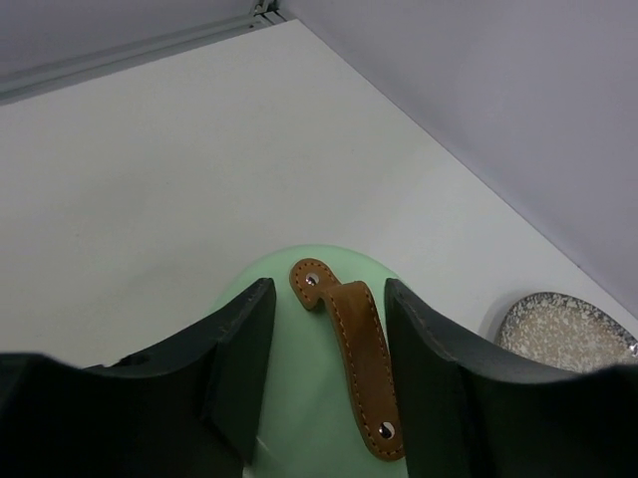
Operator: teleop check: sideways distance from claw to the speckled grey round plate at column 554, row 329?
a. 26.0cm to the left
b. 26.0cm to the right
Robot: b.
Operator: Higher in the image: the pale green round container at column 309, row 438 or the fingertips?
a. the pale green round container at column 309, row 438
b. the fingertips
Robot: b.
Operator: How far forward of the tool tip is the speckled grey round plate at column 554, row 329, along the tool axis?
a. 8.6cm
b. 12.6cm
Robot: b.
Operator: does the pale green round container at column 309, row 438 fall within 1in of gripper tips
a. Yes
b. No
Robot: b.
